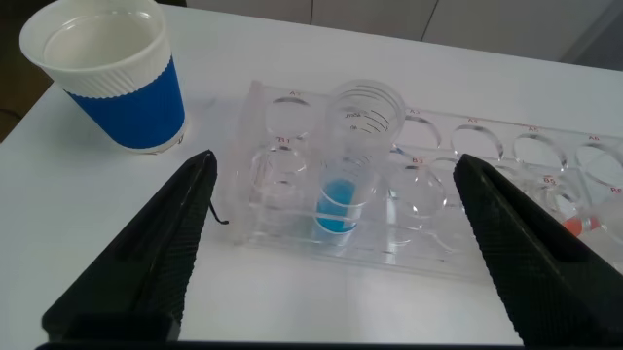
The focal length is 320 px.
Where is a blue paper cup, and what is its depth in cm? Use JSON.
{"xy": [111, 72], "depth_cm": 16.8}
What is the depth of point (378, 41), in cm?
32.4
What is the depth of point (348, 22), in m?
1.052
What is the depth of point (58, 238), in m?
0.204
